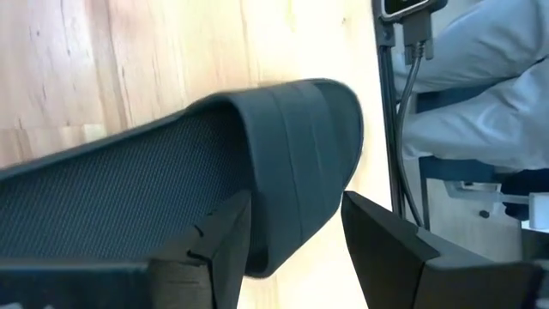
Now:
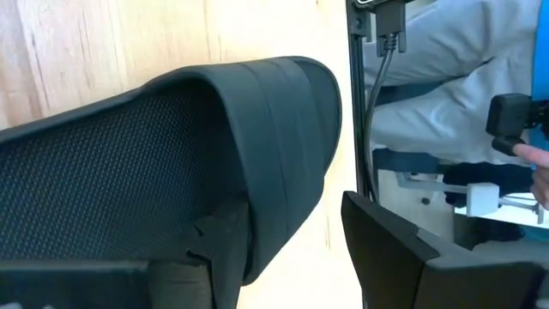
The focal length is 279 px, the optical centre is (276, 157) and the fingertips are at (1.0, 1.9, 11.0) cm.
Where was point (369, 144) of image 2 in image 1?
[409, 152]
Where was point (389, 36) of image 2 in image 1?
[416, 45]
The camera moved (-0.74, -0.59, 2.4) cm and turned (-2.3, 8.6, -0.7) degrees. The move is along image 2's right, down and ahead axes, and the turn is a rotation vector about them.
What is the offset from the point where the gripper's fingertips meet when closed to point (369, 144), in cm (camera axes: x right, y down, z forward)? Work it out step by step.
Match in image 1: (409, 152)
Lens distortion: small
Corrected for the turn = (409, 152) rotated by (2.3, -8.6, 0.7) degrees = (361, 143)
Disparity in x = 361 - 369 = -8 px, too small to triangulate
Estimated depth ≈ 26.3 cm
Right of the camera = (x - centre x) · depth / focal length = (369 - 276) · 26.3 / 279 = 8.8 cm
Down from the camera = (y - centre y) · depth / focal length = (144 - 157) · 26.3 / 279 = -1.2 cm
Offset = (right, down, depth) - fingertips = (8.8, -1.2, 26.3) - (1.0, 1.9, 11.0) = (7.8, -3.1, 15.3) cm
Between the fingers? no
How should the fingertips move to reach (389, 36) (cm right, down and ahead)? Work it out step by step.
Match in image 1: (416, 45)
Lens distortion: small
Corrected for the turn = (416, 45) rotated by (2.3, -8.6, 0.7) degrees = (370, 40)
Disparity in x = 370 - 389 = -19 px
Pixels from centre = 370 - 276 = 94 px
Depth = (focal length · move right - pixels from centre · move ahead) / disparity = (279 · (-0.74) - 94 · 2.4) / (-19) = (-206.46 - 225.6) / (-19) = -432.06 / (-19) = 22.7 cm
Right of the camera = (x - centre x) · depth / focal length = (389 - 276) · 22.7 / 279 = 9.2 cm
Down from the camera = (y - centre y) · depth / focal length = (36 - 157) · 22.7 / 279 = -9.8 cm
Offset = (right, down, depth) - fingertips = (9.2, -9.8, 22.7) - (1.0, 1.9, 11.0) = (8.2, -11.7, 11.7) cm
Between the fingers? no
